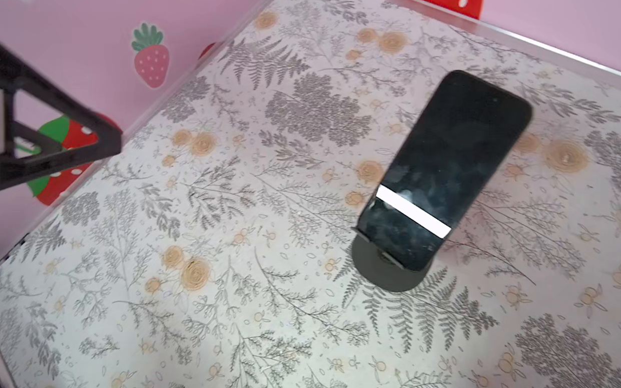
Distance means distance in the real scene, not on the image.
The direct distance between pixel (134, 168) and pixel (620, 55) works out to 0.640 meters.
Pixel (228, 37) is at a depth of 0.587 meters.
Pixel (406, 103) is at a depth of 0.462 meters.
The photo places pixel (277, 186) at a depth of 0.434 meters.
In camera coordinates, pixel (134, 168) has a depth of 0.490 meters.
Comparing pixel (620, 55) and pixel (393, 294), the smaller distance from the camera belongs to pixel (393, 294).
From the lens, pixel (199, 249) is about 0.410 meters away.
